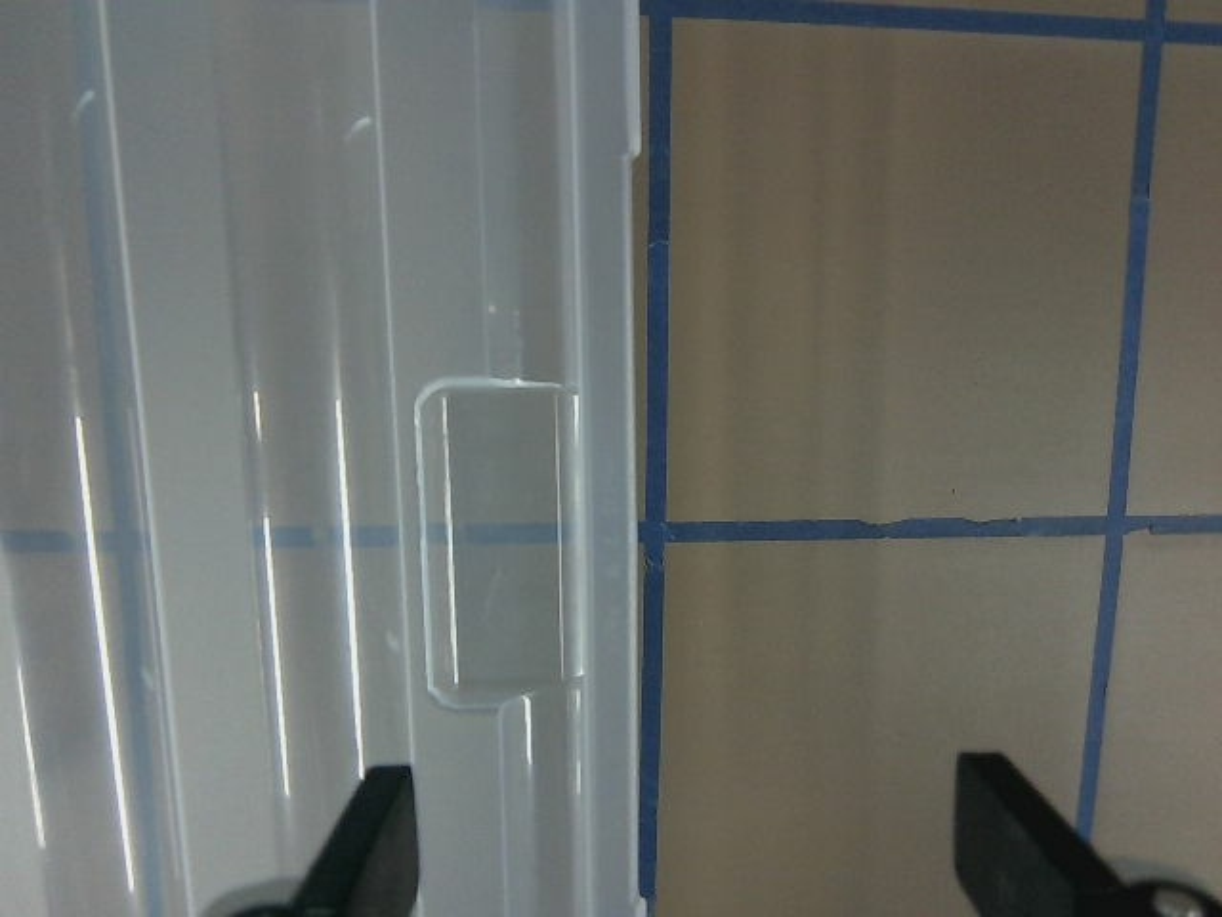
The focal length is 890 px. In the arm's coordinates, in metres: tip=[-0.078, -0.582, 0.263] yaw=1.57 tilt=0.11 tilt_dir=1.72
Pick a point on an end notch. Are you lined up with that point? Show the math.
End notch: pixel (499, 533)
Spot straight below the gripper: (620, 623)
Error right in the picture ≈ -0.040 m
Error up in the picture ≈ -0.002 m
Picture right, in the arm's axes = (cos(yaw), sin(yaw)) = (cos(1.57), sin(1.57)) = (0.001, 1.000)
Picture up, in the arm's axes = (-sin(yaw), cos(yaw)) = (-1.000, 0.001)
Move = error right · picture right + error up · picture up = -0.040 · (0.001, 1.000) + (-0.002) · (-1.000, 0.001) = (0.002, -0.040) m
New position = tip + move = (-0.078, -0.582) + (0.002, -0.040) = (-0.076, -0.622) m
Length of the move = √(0.002² + (-0.040)²) = 0.040 m
Lined up (within 0.02 m)? 0.040 ≥ 0.02, so no
